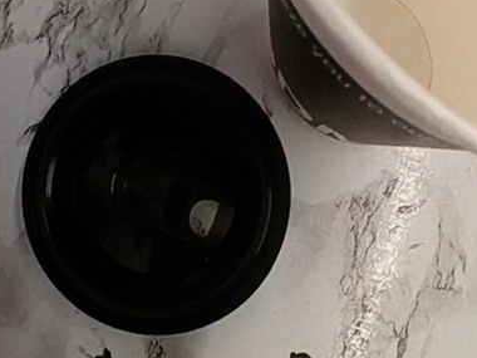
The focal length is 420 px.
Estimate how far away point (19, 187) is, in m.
0.159
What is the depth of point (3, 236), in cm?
15.9
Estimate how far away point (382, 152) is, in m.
0.147
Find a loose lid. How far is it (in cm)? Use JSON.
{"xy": [156, 194], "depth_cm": 14.6}
